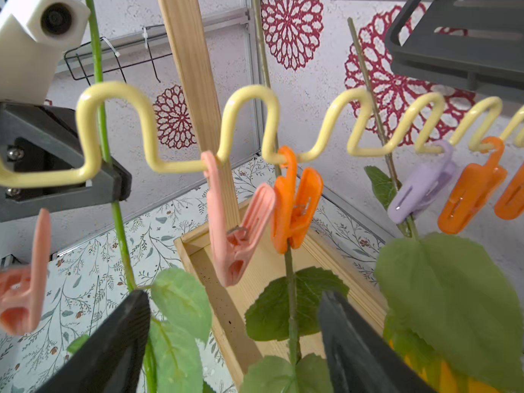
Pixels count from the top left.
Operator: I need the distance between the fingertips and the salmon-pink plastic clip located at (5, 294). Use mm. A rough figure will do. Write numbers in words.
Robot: Eighty-seven millimetres
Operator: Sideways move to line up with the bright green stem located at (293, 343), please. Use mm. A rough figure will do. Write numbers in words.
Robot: Thirty-six millimetres to the right
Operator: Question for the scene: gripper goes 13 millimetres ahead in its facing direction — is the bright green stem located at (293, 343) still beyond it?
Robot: Yep
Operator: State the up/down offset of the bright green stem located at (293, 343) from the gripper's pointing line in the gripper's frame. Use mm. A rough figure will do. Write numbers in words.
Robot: Seventy-six millimetres down
